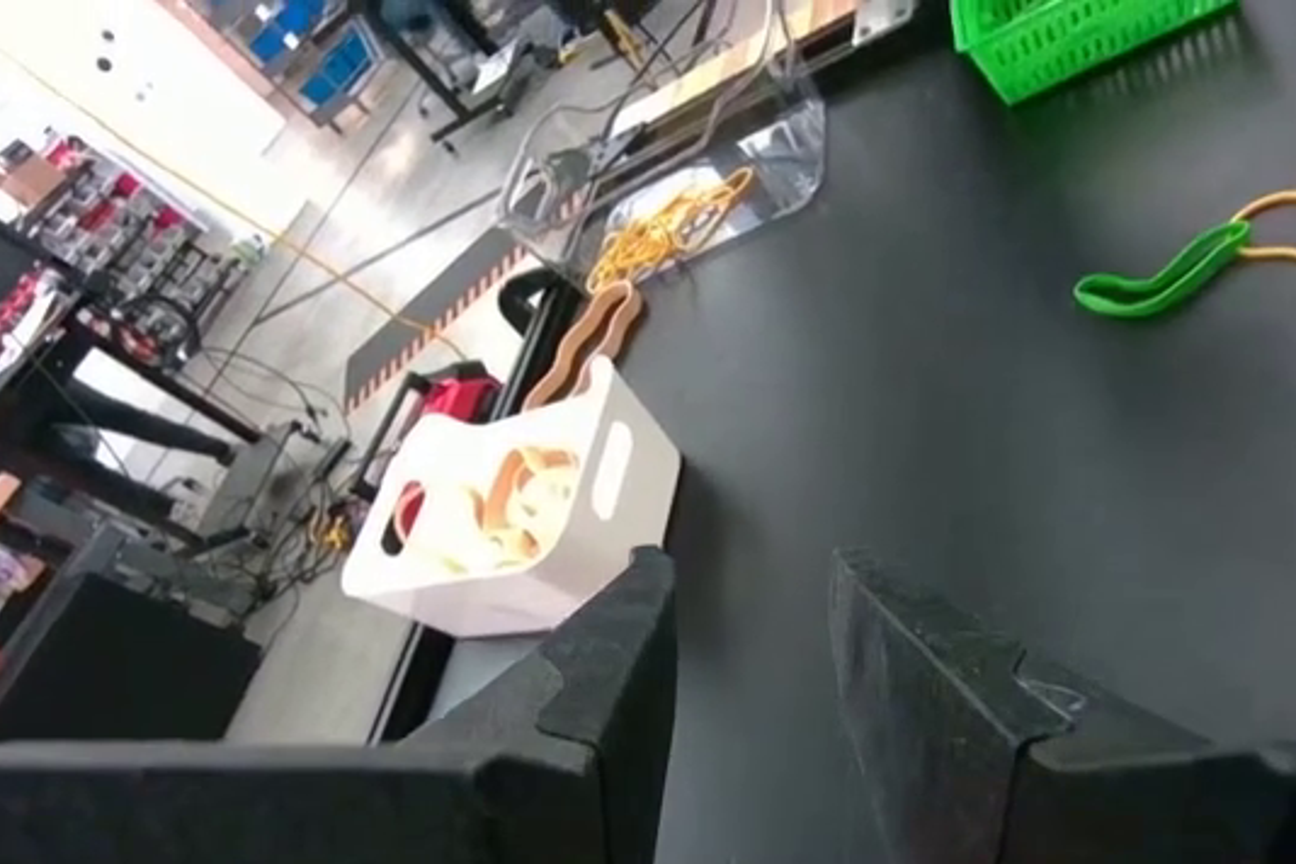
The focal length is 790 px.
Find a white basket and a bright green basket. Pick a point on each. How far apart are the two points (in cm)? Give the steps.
White basket: pixel (518, 598), depth ≈ 42.7 cm
Bright green basket: pixel (1035, 40), depth ≈ 45.8 cm
Difference in the image plane ≈ 43.7 cm
Depth difference = 45.8 - 42.7 = 3.1 cm
Distance = √(difference in the image plane² + depth difference²) = √(43.7² + 3.1²) = 43.8 cm
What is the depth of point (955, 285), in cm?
43.6
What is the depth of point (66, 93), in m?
4.621
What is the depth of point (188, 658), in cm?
237.1
